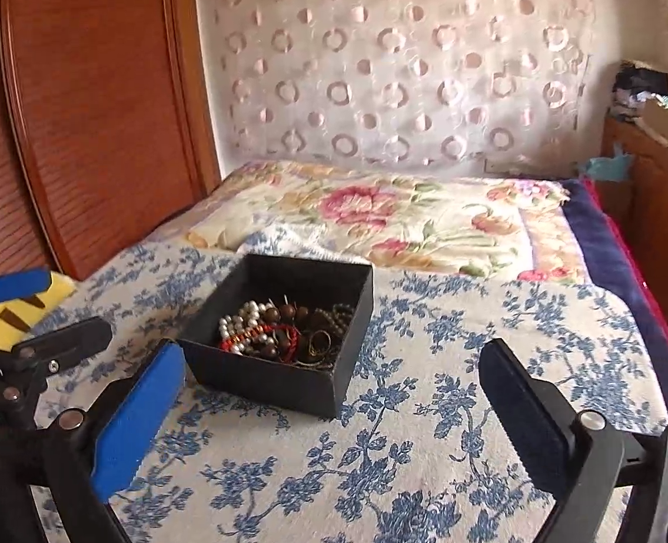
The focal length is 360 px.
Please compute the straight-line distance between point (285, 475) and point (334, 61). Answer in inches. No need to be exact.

~82 inches

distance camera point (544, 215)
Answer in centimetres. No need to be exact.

~105 centimetres

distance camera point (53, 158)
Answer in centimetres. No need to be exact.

~73 centimetres

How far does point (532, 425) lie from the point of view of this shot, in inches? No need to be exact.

~3 inches

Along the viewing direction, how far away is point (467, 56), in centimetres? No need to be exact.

~162 centimetres

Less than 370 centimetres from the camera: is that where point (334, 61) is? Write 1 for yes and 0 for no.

1

